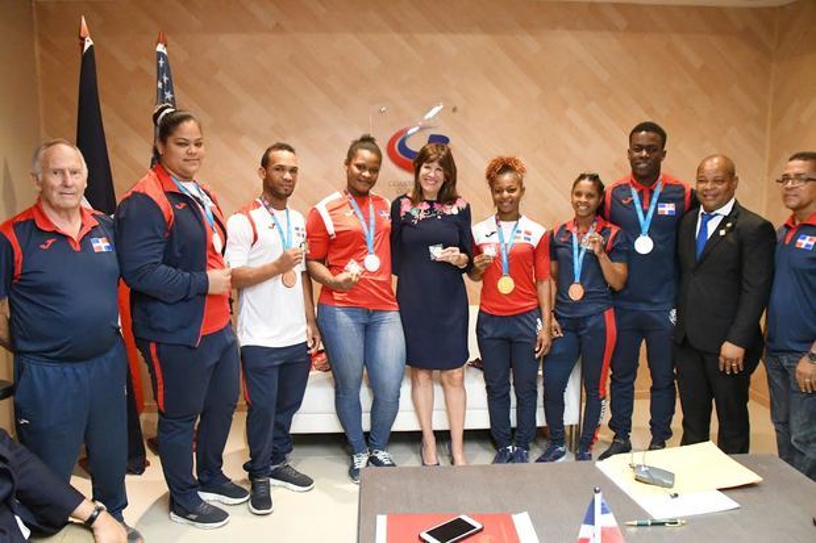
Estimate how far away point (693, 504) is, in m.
1.644
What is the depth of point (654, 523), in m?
1.556
